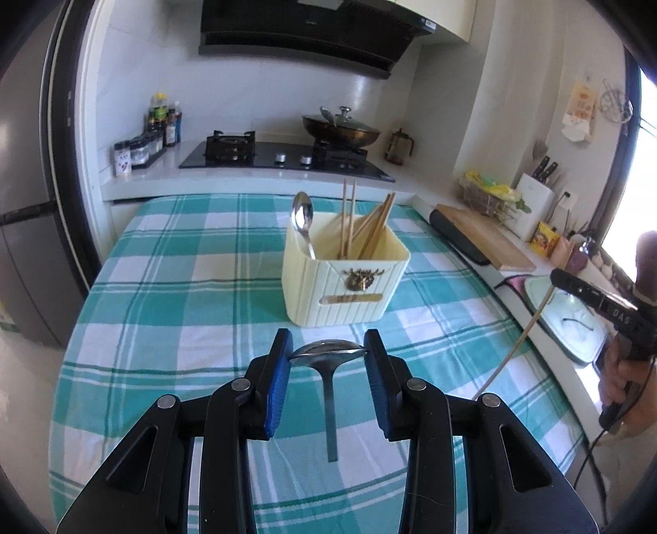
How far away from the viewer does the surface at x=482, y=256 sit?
22.0 in, roughly.
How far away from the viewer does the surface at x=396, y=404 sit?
2.7 in, roughly.
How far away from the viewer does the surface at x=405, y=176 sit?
39.8 in, roughly.
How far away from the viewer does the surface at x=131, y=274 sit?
14.4 in, roughly.
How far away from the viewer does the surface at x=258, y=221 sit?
23.0 in, roughly.
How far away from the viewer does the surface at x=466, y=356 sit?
14.8 in, roughly.
